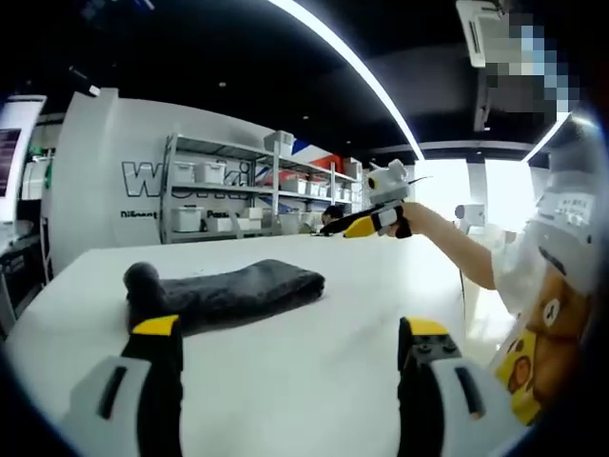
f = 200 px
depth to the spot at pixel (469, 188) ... 425.8 centimetres
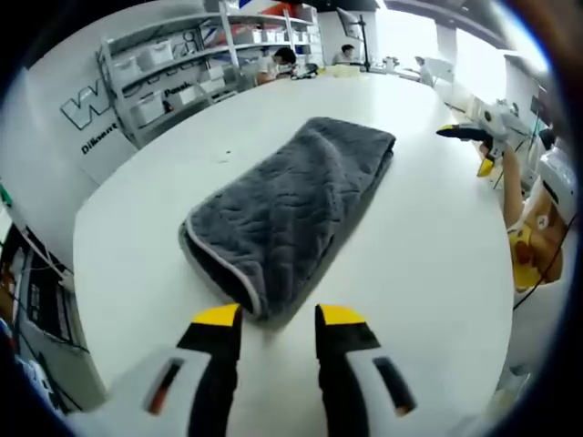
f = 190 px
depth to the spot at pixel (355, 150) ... 26.7 centimetres
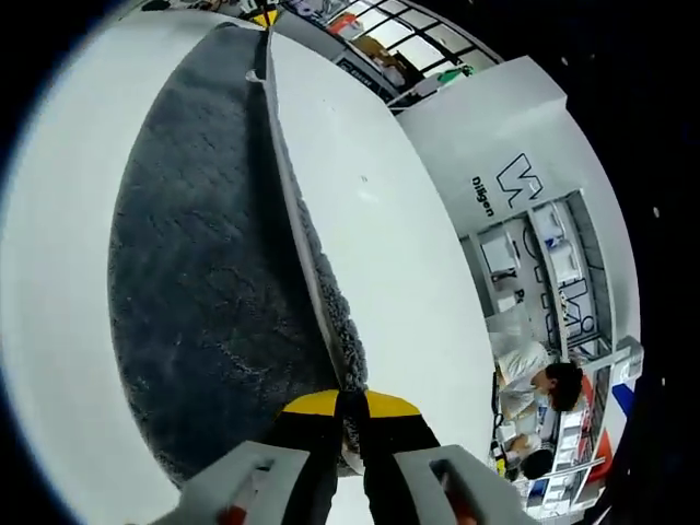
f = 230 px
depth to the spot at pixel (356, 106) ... 51.8 centimetres
